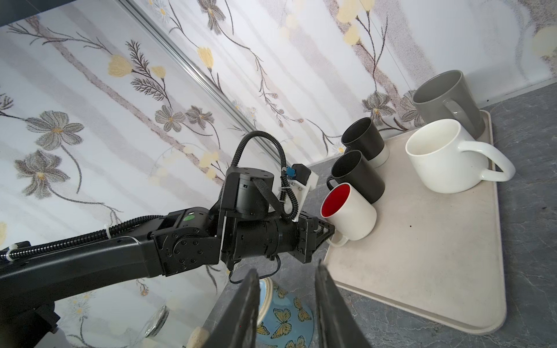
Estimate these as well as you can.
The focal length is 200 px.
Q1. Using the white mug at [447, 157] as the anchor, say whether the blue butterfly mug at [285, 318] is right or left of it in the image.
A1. left

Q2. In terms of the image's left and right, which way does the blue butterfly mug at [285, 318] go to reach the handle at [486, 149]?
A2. right

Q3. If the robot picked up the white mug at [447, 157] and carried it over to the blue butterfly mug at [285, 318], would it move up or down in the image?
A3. down

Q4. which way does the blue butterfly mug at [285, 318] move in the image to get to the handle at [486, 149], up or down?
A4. up

